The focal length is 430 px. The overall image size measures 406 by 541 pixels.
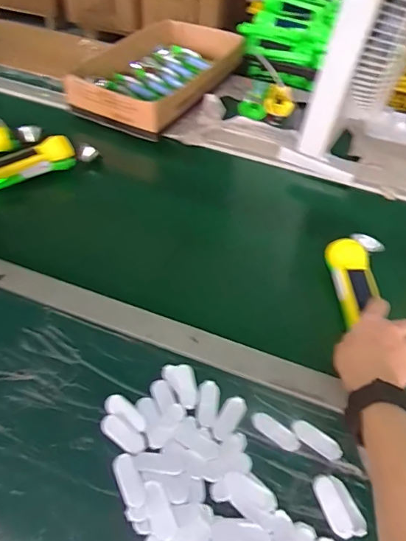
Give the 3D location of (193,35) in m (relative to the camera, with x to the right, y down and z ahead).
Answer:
(-0.023, -0.574, 1.023)

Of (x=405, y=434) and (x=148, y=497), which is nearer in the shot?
(x=405, y=434)

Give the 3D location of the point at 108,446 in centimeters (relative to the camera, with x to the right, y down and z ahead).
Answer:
(-9.3, 17.3, 43.5)

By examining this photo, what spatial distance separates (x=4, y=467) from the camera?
414 millimetres

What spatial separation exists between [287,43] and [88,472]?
1042 mm

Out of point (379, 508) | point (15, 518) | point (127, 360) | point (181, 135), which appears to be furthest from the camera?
point (181, 135)

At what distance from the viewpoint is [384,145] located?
865 millimetres

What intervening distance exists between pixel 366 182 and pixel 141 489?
619 millimetres

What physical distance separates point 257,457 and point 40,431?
0.715 ft

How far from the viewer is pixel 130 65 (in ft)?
3.162

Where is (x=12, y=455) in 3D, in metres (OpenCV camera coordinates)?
(-0.181, 0.176, 0.421)

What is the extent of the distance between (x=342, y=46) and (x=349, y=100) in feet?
0.349

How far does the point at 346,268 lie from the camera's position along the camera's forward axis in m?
0.578

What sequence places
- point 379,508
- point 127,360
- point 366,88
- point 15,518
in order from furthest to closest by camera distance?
point 366,88, point 127,360, point 15,518, point 379,508

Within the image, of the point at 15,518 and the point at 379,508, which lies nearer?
the point at 379,508

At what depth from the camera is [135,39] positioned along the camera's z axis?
973 mm

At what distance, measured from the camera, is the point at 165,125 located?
0.806 metres

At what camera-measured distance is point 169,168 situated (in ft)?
2.638

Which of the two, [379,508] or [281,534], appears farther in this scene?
[281,534]

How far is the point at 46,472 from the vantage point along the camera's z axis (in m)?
0.415

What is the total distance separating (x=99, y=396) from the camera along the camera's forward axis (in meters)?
0.467

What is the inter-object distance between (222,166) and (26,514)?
2.002ft

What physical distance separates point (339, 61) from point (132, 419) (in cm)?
56.7
